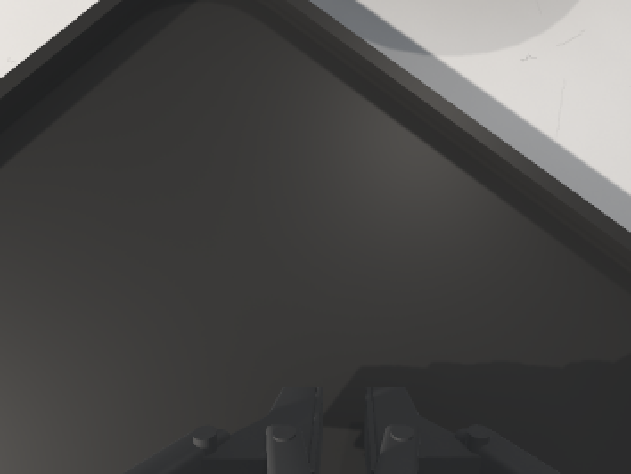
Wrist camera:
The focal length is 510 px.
please estimate depth for the tray located at (309, 252)
It's 143 mm away.
Distance from the tray located at (309, 252) to the surface at (177, 359)?
44 mm
Could you estimate how far the surface at (268, 98) is from the camera?
It's about 157 mm away.
How long would a straight line from the surface at (369, 221) to the surface at (268, 98) be?
Looks like 49 mm.
In this photo, does the surface at (177, 359) lie less than 72 mm from the point the shot was taken from?
Nope.
For the log: distance between the surface at (111, 367) and the surface at (608, 123)?
I'd say 163 mm.
